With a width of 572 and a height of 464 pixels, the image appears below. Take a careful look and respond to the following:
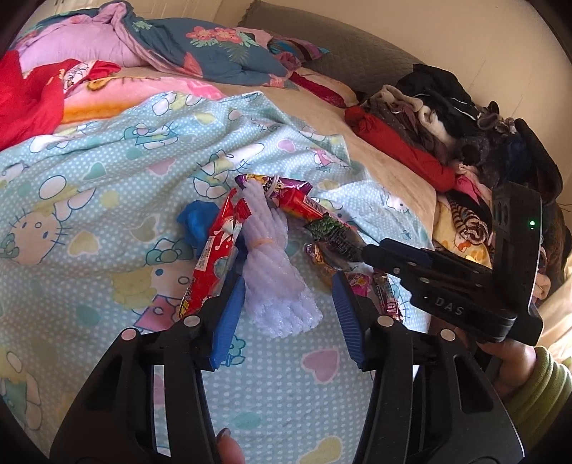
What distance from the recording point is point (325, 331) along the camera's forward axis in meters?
0.174

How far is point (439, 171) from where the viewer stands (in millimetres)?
725

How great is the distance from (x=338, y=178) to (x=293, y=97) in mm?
619

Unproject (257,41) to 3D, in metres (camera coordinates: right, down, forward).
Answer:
(-0.162, -1.071, 0.920)

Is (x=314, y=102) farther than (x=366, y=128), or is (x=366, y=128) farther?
(x=314, y=102)

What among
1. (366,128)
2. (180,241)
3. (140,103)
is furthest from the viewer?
(366,128)

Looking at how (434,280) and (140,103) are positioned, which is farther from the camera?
(140,103)

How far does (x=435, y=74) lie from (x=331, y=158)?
39.76 inches

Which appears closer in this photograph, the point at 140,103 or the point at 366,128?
the point at 140,103

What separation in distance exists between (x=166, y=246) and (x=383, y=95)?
0.999 metres

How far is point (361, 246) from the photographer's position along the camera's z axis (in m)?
0.210

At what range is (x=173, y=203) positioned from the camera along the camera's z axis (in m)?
0.183

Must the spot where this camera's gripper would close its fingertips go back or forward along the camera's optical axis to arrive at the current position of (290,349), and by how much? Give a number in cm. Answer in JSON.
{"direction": "forward", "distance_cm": 2.2}

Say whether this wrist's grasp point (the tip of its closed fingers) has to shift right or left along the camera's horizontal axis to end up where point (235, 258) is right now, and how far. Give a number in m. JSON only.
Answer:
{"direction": "left", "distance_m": 0.035}

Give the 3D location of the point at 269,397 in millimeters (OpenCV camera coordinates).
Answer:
(-11, 119, 120)

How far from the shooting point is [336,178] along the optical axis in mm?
363

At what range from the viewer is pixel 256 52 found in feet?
2.137

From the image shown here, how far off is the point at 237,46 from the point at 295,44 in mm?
838

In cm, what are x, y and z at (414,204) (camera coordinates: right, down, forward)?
(33.4, -6.0, 49.9)

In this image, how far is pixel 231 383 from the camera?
0.391 ft

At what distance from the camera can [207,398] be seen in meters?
0.105

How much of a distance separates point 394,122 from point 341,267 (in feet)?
2.551

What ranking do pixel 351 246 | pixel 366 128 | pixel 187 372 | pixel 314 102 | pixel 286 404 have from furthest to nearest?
pixel 314 102 → pixel 366 128 → pixel 351 246 → pixel 286 404 → pixel 187 372

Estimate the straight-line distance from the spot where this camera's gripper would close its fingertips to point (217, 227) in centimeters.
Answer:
6.0

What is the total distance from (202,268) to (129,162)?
0.609ft

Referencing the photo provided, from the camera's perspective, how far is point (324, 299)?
0.197 metres

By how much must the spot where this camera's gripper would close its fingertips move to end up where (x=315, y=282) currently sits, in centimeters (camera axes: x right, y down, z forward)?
(2.9, 1.9, 7.7)
